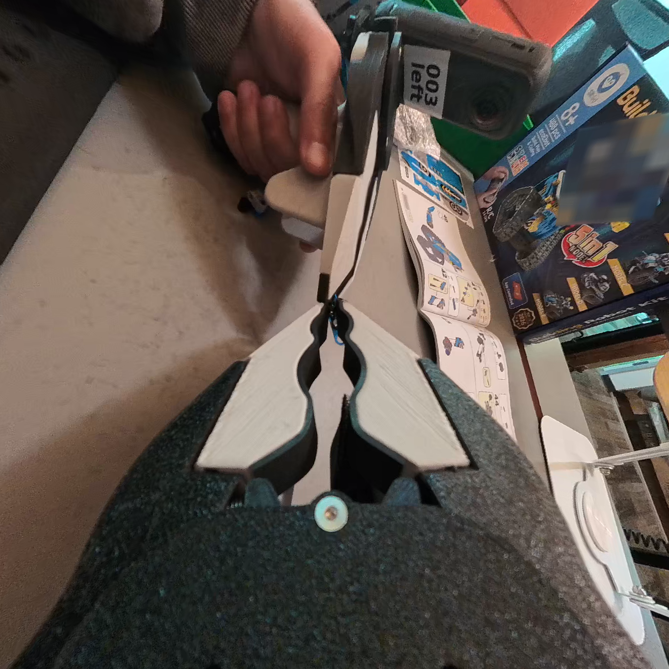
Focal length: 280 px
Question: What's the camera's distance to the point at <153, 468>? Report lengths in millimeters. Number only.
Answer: 63

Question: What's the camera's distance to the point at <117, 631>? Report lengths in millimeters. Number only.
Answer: 39

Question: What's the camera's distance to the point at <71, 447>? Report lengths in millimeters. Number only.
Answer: 118

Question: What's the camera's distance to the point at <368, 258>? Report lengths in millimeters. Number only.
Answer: 279

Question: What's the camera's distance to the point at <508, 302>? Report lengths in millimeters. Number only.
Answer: 431

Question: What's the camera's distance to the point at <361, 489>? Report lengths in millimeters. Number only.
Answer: 184

